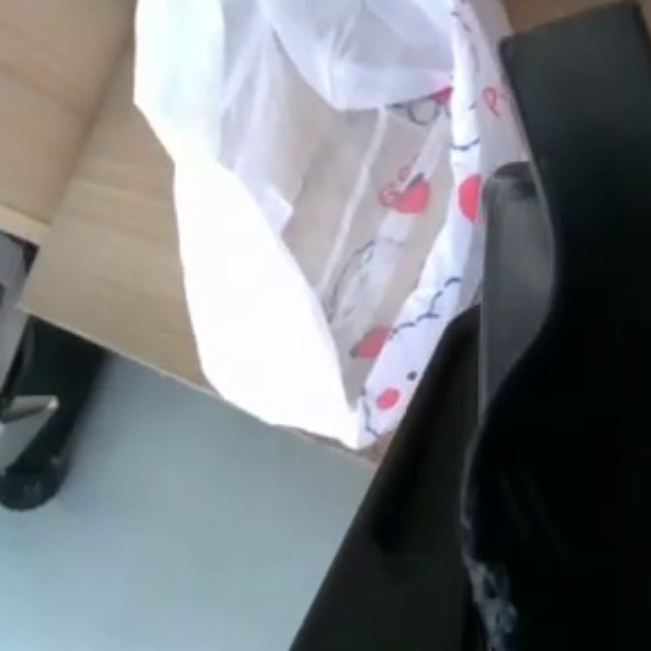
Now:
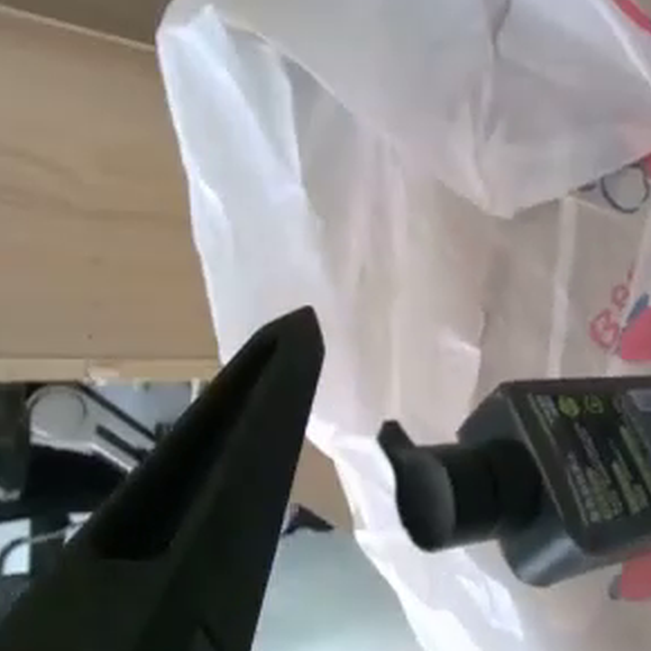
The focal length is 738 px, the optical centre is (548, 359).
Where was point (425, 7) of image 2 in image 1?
out of view
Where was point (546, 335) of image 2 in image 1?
[347, 197]
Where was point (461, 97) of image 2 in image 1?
[331, 23]
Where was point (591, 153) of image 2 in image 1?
[406, 83]
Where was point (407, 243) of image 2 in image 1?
[264, 108]
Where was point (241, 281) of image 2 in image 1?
[160, 59]
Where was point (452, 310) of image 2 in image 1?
[280, 170]
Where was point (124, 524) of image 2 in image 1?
on the gripper
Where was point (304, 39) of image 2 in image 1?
out of view
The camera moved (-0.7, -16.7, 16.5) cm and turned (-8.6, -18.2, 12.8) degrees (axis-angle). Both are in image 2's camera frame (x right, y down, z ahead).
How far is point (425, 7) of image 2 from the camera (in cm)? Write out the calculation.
In image 1: out of view, so can't triangulate
Depth: about 30.8 cm
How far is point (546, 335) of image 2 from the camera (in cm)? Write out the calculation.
In image 1: (347, 197)
Lens distortion: small
With the camera's turn undone = (347, 197) rotated by (8.6, 18.2, -12.8) degrees = (539, 109)
Shift in y = 109 - 335 = -226 px
Pixels from centre = 109 - 359 = -250 px
Depth = (focal length * move down - pixels from centre * move ahead) / shift = (738 * (-16.7) - (-250) * 16.5) / (-226) = (-12324.6 - (-4125)) / (-226) = -8199.6 / (-226) = 36.3 cm
